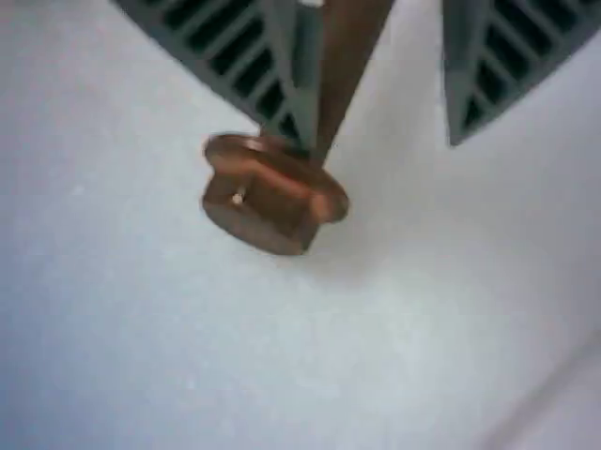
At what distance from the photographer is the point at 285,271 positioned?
161 mm

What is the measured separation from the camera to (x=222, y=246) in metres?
0.158

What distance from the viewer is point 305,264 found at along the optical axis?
160mm

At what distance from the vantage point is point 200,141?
0.146 metres

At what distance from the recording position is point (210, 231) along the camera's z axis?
15.7 cm

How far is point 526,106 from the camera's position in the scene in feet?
0.436
